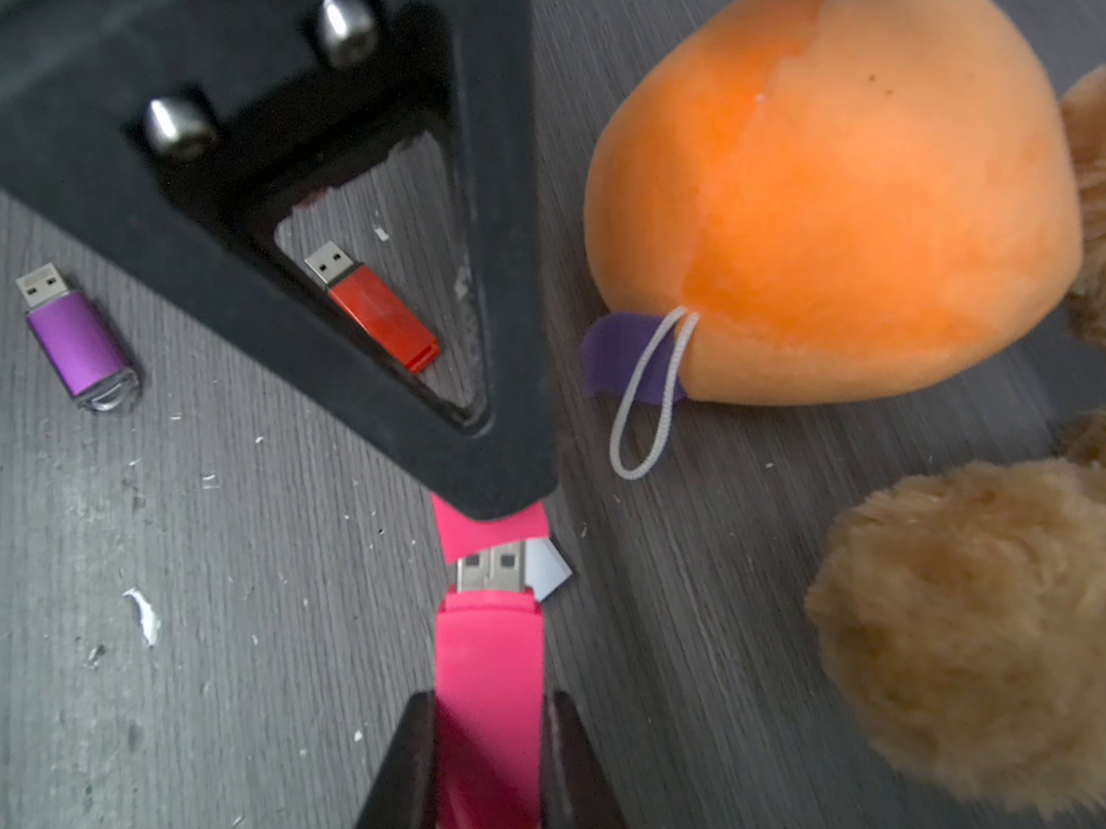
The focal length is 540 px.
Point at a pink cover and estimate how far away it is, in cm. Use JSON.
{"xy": [487, 624], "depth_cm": 8.8}
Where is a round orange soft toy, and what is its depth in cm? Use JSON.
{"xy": [835, 191], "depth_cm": 11.1}
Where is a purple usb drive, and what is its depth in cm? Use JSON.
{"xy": [98, 374], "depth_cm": 16.1}
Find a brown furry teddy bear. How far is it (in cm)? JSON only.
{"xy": [1053, 608], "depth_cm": 10.3}
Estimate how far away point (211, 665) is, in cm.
14.5
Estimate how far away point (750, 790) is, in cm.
14.9
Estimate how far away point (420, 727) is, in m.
0.085
